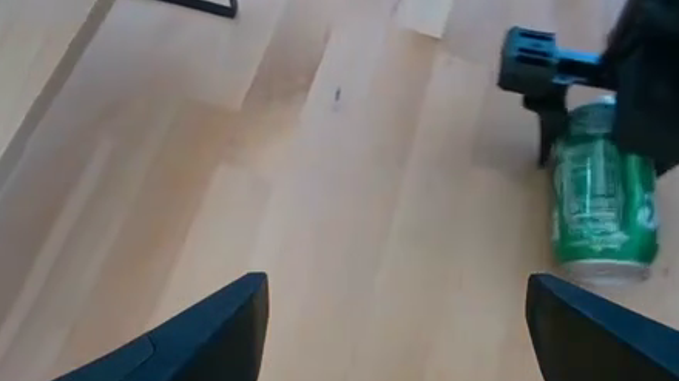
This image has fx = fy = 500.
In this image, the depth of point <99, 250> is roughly 356 millimeters.
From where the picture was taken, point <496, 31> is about 448 millimeters away.
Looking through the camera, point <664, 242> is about 373 millimeters away.
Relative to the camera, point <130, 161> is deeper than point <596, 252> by 78 millimeters.
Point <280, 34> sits 438 millimeters from the camera.
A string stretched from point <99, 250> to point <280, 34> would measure 229 millimeters.
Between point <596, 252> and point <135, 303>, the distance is 305 millimeters.
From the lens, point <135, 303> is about 342 millimeters away.
